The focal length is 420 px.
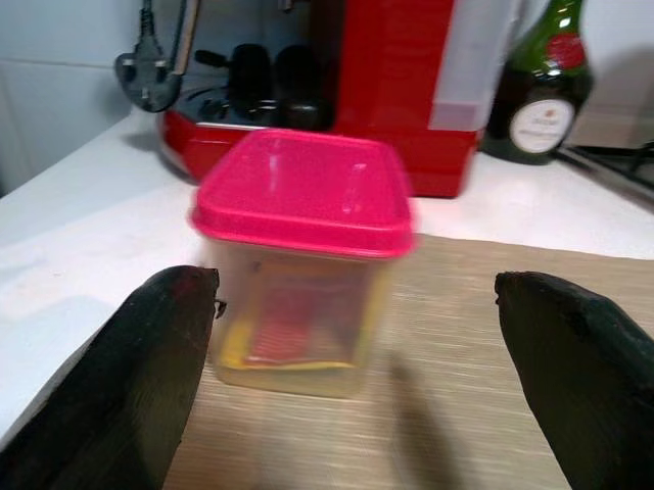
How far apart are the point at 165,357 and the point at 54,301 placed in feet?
0.503

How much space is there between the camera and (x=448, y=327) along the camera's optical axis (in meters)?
0.192

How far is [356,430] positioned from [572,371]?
0.084m

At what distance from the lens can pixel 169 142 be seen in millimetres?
321

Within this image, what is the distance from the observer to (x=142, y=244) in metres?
0.239

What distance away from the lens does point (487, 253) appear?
0.269m

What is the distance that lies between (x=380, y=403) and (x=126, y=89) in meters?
0.303

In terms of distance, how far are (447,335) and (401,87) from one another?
0.605 feet

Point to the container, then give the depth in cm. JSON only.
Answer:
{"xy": [301, 260], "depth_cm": 12.6}

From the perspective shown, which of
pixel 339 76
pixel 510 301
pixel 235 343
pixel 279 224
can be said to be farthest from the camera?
pixel 339 76

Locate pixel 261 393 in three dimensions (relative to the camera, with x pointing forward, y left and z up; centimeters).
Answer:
(14.7, 2.3, -5.5)

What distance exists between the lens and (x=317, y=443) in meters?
0.132

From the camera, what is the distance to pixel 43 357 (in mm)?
156

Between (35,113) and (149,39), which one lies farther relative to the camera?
(35,113)

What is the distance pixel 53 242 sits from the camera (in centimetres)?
23.3

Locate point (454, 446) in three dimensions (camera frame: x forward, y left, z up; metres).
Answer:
(0.136, -0.043, -0.069)

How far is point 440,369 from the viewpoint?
0.547 ft

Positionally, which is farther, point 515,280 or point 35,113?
point 35,113
